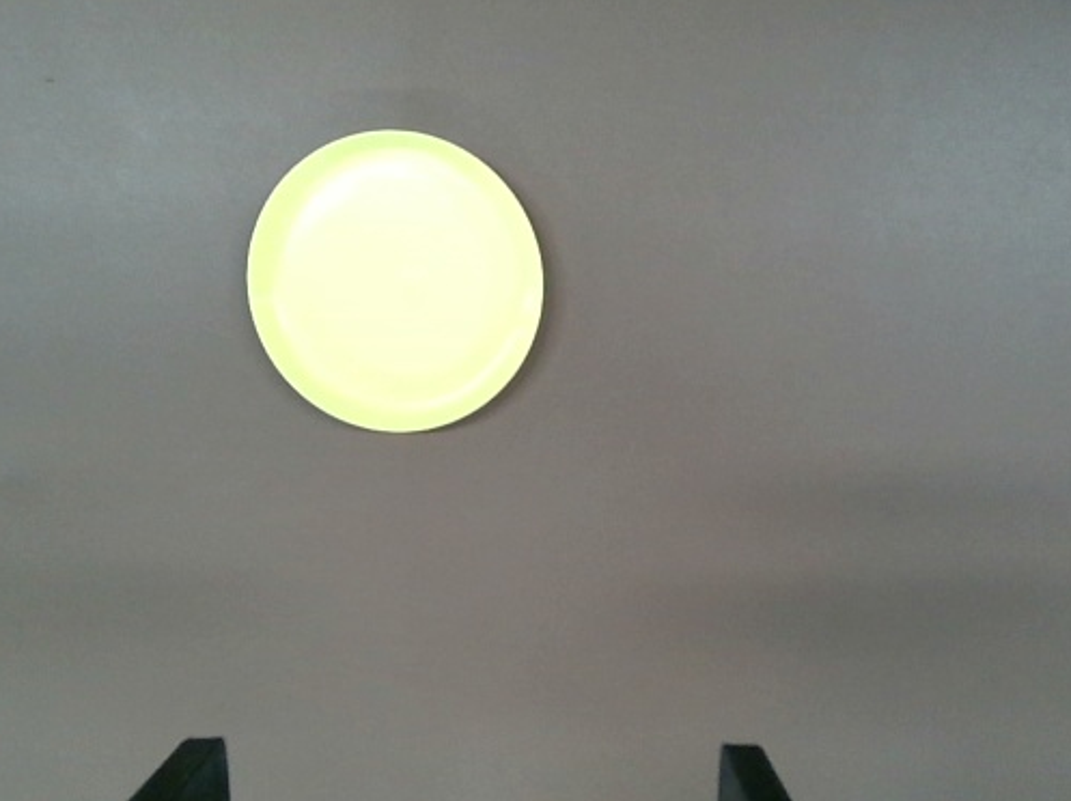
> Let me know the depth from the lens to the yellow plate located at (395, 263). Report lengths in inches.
20.8 in
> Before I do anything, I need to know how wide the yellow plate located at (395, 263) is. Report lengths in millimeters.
184 mm
